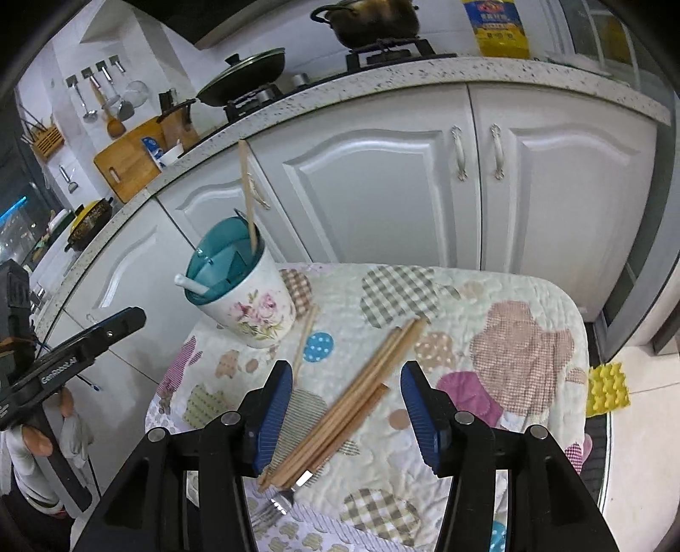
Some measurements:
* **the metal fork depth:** 19.8 centimeters
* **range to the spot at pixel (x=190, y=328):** 82.7 centimeters
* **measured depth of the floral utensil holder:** 27.4 centimeters
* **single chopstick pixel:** (x=305, y=339)
